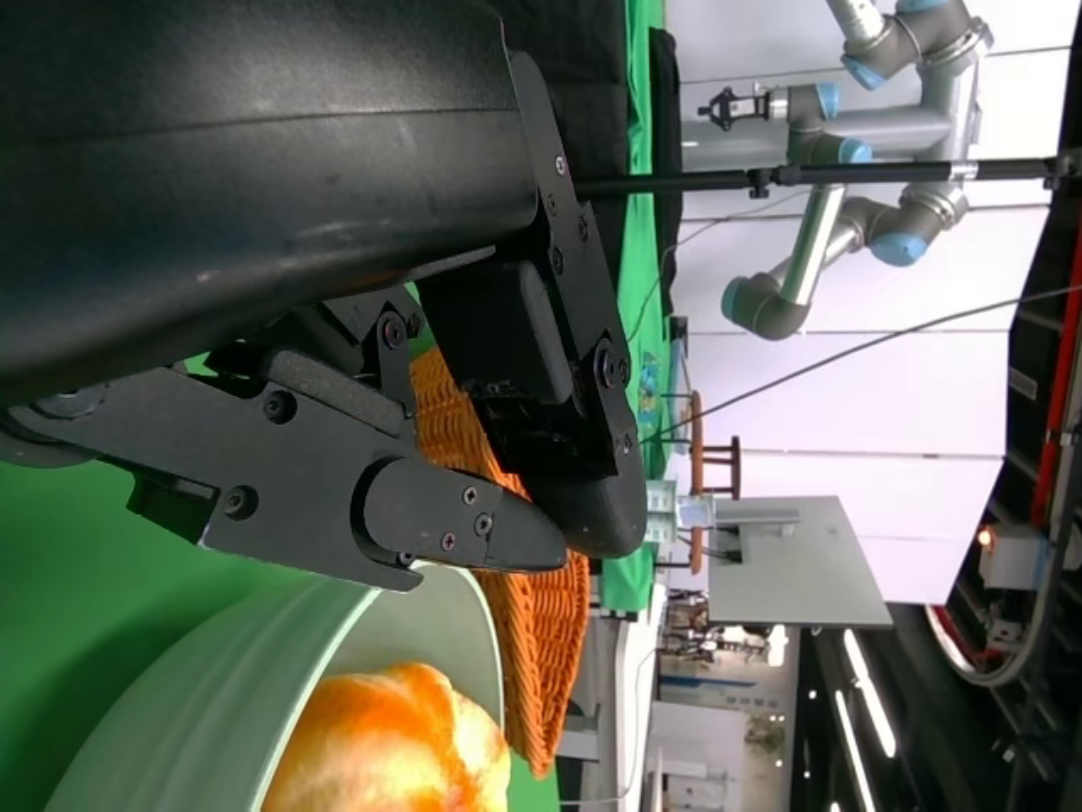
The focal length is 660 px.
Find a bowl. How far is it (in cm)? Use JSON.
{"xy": [193, 736], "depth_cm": 15.5}
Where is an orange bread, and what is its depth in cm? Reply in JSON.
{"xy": [381, 743], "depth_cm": 21.4}
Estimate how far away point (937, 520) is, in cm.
223.5
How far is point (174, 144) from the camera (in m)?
0.062
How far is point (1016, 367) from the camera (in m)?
4.832
